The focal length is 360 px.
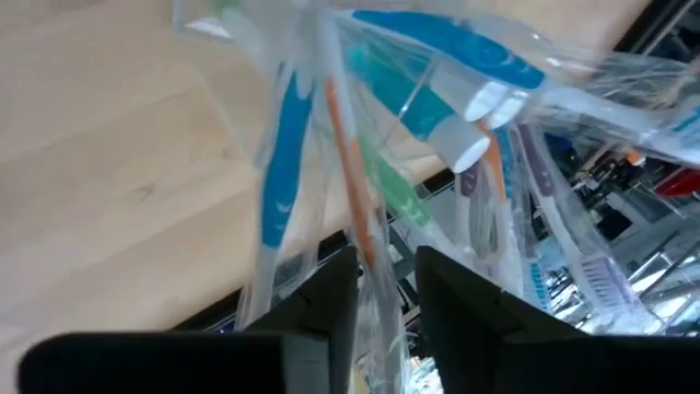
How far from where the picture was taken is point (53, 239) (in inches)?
7.23

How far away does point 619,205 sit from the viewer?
4620 mm

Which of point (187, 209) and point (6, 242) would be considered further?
point (187, 209)

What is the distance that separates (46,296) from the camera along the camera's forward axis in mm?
213

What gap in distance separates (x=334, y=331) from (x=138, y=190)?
176mm

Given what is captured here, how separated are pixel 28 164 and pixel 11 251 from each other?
0.059 m

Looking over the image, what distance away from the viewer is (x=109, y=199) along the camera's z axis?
0.608 ft

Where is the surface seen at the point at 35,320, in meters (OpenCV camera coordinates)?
(-0.201, 0.077, 0.223)

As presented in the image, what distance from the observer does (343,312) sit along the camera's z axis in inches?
2.72

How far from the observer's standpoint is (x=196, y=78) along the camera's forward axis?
0.531ft

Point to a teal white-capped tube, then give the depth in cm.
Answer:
(443, 120), 14.3 cm

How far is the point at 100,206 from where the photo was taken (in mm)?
185

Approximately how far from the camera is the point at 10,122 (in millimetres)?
132

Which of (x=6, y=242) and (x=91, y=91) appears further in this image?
(x=6, y=242)

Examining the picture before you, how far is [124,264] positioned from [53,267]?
39 millimetres

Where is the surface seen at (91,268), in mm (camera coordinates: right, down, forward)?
(-162, 43, 218)

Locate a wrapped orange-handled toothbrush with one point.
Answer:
(352, 186)

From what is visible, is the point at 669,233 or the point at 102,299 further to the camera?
the point at 669,233

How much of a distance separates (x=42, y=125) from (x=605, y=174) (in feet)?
9.829
